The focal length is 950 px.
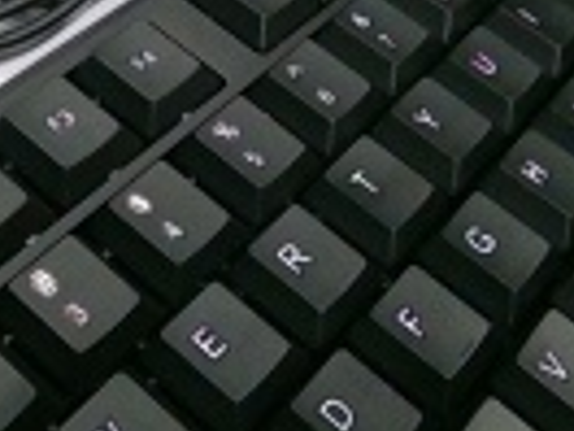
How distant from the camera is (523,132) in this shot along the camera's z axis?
165 millimetres

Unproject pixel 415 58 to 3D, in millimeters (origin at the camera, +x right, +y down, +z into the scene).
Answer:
(22, -28, 170)

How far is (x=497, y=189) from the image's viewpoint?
0.16 meters

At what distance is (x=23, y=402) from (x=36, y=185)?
0.118 feet

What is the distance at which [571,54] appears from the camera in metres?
0.18

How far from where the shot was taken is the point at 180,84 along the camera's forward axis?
15.1 cm

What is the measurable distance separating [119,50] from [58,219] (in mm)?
32

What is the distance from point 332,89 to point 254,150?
2.0cm

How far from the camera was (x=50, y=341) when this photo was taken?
12.4cm

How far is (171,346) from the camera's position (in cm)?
12.7

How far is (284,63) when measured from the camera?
6.27 inches

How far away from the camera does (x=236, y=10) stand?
0.543ft

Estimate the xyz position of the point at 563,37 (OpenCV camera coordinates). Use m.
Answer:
(0.051, -0.034, 0.181)

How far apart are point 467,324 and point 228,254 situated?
36 mm

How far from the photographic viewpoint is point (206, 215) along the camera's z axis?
0.14 meters

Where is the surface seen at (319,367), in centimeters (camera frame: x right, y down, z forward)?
(0.4, 2.1, 13.6)
